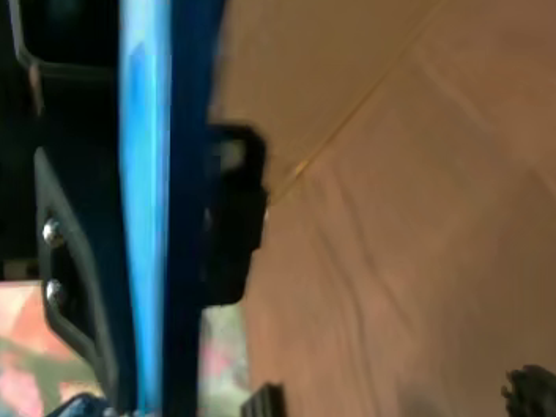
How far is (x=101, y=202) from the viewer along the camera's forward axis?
13.6 cm

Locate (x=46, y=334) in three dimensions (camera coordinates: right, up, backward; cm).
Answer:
(-47.5, -26.0, -104.8)

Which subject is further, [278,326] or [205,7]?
[278,326]

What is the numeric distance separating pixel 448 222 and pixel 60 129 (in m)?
0.448

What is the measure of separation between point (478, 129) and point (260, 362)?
1.349 feet

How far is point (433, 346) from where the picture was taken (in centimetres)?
46.6

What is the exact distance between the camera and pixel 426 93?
683 mm

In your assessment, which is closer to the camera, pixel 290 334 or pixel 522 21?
pixel 522 21

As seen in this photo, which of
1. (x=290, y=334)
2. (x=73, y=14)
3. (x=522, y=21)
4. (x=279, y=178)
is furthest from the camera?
(x=279, y=178)

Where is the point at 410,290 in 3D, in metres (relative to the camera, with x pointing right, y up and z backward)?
(0.138, -0.086, -0.527)

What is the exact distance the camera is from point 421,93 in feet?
2.264

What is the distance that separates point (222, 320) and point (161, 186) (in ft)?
3.426

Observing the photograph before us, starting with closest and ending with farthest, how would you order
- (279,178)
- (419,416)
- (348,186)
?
(419,416), (348,186), (279,178)

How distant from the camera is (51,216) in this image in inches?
5.62

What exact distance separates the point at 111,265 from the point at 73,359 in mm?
1097

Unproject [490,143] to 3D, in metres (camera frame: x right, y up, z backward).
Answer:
(0.224, 0.068, -0.535)

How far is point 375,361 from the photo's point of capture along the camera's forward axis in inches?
20.41

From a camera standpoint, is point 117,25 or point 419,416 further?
point 419,416

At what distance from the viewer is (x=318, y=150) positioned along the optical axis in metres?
0.868

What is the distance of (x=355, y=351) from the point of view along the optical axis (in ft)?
1.809

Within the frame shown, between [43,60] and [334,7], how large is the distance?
2.190 feet

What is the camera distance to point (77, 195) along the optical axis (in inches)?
5.37

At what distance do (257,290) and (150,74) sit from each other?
75.5 centimetres
